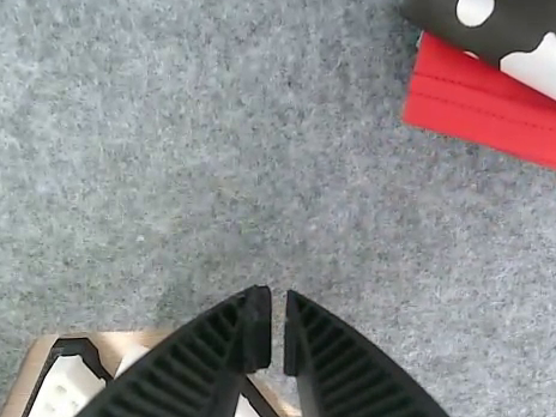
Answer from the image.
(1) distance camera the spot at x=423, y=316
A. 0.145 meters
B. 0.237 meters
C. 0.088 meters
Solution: B
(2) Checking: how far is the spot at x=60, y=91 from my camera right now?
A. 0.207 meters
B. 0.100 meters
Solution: A
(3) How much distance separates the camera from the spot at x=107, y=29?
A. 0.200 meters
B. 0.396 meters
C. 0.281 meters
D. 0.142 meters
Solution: A
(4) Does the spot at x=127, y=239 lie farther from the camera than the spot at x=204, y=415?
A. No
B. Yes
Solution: B
